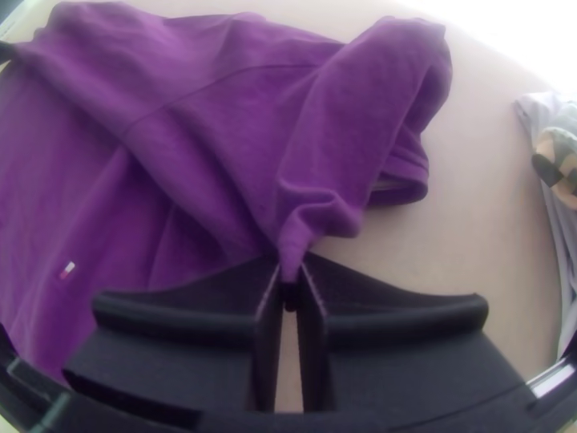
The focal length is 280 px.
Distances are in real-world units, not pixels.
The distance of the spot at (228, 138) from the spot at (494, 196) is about eighteen centimetres.
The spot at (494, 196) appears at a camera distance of fifteen centimetres.
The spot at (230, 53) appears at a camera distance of thirteen centimetres.
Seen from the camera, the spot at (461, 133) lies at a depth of seventeen centimetres.
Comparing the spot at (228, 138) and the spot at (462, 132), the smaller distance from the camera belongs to the spot at (228, 138).
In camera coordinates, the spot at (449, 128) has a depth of seventeen centimetres.
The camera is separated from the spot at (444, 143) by sixteen centimetres.
